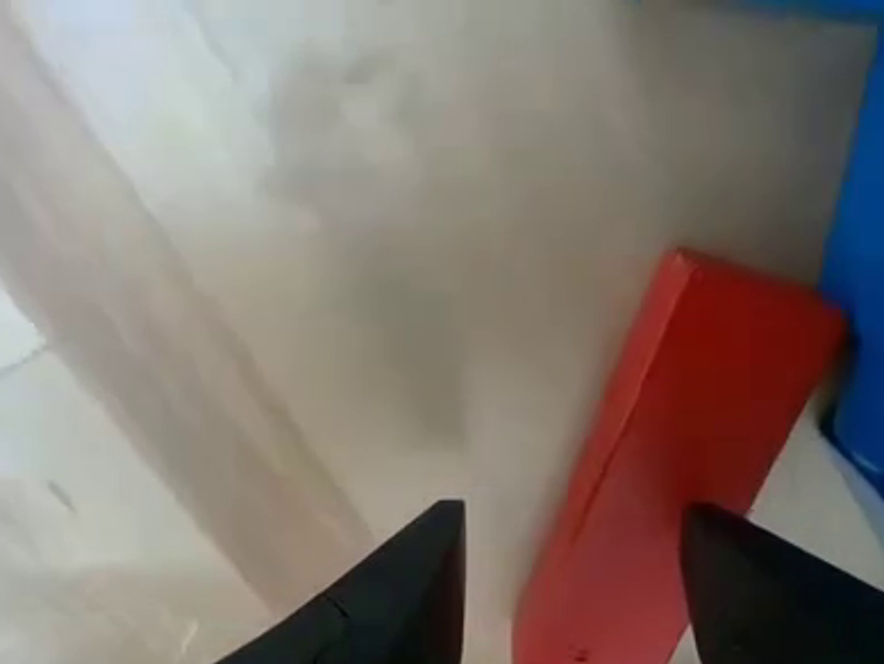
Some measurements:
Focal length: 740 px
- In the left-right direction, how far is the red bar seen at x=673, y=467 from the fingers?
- right: 1.6 centimetres
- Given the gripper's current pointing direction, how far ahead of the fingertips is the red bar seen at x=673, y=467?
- approximately 0.5 centimetres
